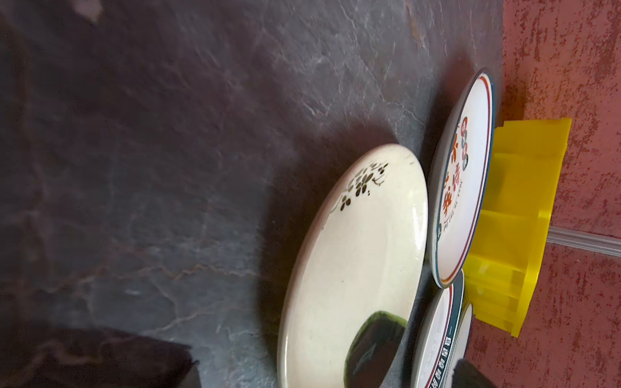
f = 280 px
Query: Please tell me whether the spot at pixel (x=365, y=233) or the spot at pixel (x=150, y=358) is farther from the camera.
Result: the spot at pixel (x=365, y=233)
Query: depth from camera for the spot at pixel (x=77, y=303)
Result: approx. 69 mm
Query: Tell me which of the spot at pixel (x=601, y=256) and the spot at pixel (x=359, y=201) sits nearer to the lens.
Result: the spot at pixel (x=359, y=201)
